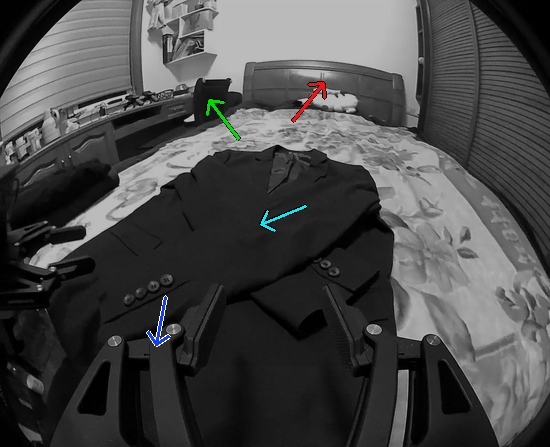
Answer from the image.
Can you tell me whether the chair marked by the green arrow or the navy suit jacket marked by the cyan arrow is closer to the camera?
the navy suit jacket
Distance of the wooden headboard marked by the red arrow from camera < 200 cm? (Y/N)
Y
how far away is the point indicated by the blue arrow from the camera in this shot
6.2 cm
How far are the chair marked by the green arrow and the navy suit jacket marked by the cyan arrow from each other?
117.5 cm
